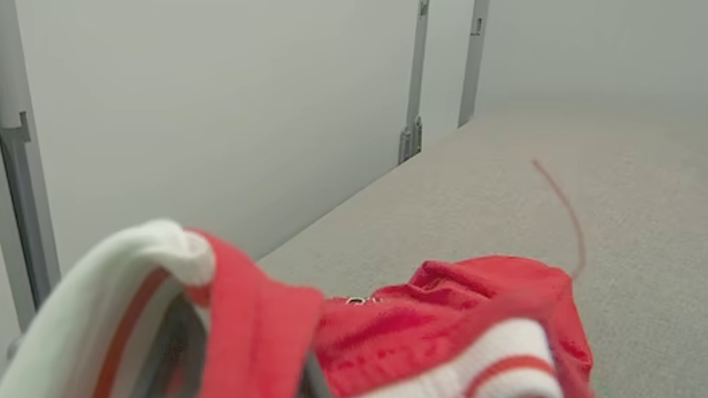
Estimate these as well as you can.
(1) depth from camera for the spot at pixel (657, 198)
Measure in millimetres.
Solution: 858 mm
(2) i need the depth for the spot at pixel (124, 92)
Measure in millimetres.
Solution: 804 mm
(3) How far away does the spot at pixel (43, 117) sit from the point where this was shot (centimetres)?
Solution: 70.3 cm
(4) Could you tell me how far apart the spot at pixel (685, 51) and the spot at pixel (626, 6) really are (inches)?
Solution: 5.3 in
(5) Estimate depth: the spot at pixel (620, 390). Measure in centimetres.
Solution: 51.3 cm
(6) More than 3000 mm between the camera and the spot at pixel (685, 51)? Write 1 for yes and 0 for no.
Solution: 0
